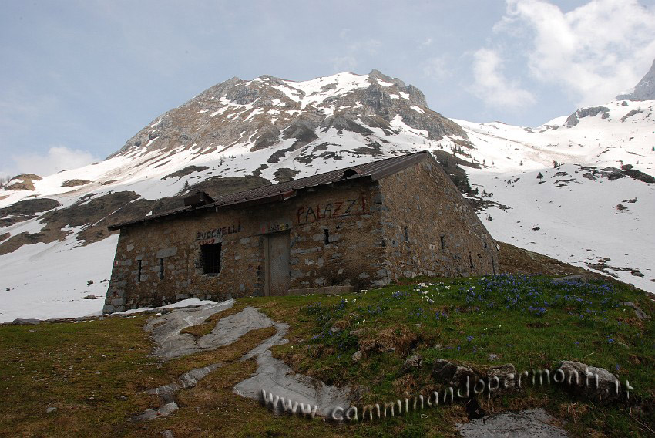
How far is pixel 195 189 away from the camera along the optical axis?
72000mm

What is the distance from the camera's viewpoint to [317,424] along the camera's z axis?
5867 millimetres

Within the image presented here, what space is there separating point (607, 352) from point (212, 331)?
849 centimetres

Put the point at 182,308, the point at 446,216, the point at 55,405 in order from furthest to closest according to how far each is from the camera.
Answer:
the point at 446,216, the point at 182,308, the point at 55,405

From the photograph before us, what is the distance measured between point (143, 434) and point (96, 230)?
6887cm

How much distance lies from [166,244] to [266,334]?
38.3 ft

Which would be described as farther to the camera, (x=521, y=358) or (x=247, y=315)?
(x=247, y=315)

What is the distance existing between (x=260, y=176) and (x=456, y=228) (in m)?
61.4

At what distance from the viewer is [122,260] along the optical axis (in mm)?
21141

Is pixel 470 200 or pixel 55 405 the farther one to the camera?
pixel 470 200

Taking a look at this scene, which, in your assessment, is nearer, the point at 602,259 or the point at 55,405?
the point at 55,405

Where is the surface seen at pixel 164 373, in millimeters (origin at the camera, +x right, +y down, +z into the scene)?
(-3079, 2919, 7812)

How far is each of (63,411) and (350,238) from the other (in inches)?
394

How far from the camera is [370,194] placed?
14.6m

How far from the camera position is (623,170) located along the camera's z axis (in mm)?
68000

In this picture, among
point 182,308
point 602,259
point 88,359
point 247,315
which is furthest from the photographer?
point 602,259

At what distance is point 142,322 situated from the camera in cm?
1232

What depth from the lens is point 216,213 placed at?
60.1 ft

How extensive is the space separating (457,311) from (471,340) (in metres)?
2.18

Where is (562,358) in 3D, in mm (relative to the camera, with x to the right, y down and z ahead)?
(3651, 2157, 6414)

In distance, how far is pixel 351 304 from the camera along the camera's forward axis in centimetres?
1048

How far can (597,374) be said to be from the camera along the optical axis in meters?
5.78

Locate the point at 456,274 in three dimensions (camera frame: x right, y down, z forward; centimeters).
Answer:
(584, 253, 1870)
